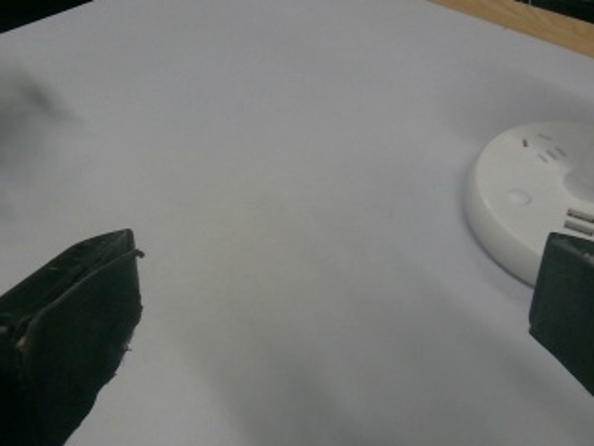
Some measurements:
[request] Can you estimate how far the spot at pixel (416, 368) is from the spot at pixel (93, 84)? I need it in centimeters. Answer in a sentence.
[reply] The distance separating the spot at pixel (93, 84) and the spot at pixel (416, 368) is roughly 36.1 centimeters.
[request] Can you estimate how far the spot at pixel (323, 253) is from the spot at pixel (552, 114)? I need it in centimeters. Answer in a sentence.
[reply] The distance separating the spot at pixel (552, 114) and the spot at pixel (323, 253) is roughly 21.0 centimeters.
[request] Can you estimate how far the spot at pixel (197, 235) is from the spot at pixel (409, 407)? I need it in centimeters. Answer in a sentence.
[reply] The distance separating the spot at pixel (409, 407) and the spot at pixel (197, 235) is roughly 15.4 centimeters.
[request] Looking at this photo, what's the depth of the spot at pixel (409, 407)? I need it in centimeters. Answer in a sentence.
[reply] The spot at pixel (409, 407) lies at roughly 18.5 centimeters from the camera.
[request] Is the spot at pixel (93, 84) less than 90 centimeters away from where the picture was taken? Return a boolean.
[reply] true
[request] How far from the camera would you say the spot at pixel (323, 253) is? I need it in centimeters. Answer in a sentence.
[reply] Looking through the camera, the spot at pixel (323, 253) is about 24.0 centimeters away.
[request] When you look at this picture and think about how far things are from the camera, which would you say is nearer, the spot at pixel (552, 114) or the spot at pixel (197, 235)? Answer in a sentence.
[reply] Measured from the camera, the closer of the spot at pixel (552, 114) and the spot at pixel (197, 235) is the spot at pixel (197, 235).
